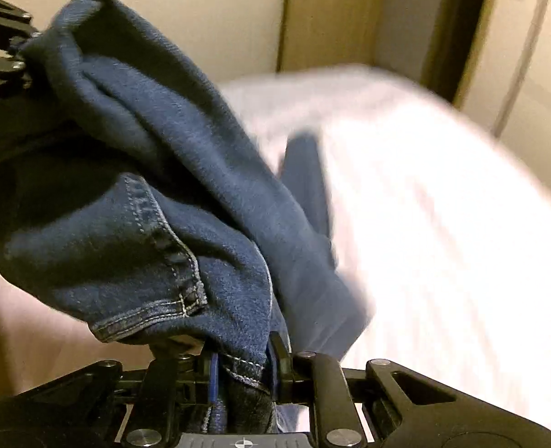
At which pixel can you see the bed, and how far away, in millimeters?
(449, 224), 632 millimeters

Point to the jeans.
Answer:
(135,197)

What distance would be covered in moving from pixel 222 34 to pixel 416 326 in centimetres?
168.3

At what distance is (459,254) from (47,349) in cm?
70.3

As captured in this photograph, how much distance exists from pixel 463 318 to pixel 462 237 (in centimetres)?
19.4

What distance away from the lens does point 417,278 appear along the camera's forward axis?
52.6cm

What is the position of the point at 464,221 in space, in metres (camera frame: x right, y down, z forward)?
(0.414, -0.014, 0.646)

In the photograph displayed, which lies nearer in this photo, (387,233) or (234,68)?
(387,233)

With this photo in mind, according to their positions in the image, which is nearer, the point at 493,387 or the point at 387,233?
the point at 493,387

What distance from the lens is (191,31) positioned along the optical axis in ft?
4.752

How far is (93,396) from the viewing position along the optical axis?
0.201 ft

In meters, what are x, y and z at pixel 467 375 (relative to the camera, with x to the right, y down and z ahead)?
(0.303, 0.219, 0.412)

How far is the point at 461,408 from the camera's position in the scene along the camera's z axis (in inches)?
2.31

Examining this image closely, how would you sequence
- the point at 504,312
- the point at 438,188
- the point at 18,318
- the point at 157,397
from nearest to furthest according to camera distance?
the point at 157,397
the point at 18,318
the point at 504,312
the point at 438,188

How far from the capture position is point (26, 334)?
0.334 metres

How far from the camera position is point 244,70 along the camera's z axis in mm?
1813

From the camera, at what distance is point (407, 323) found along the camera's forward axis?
1.516 feet

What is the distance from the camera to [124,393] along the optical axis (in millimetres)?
71

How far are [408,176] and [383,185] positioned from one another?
0.272ft
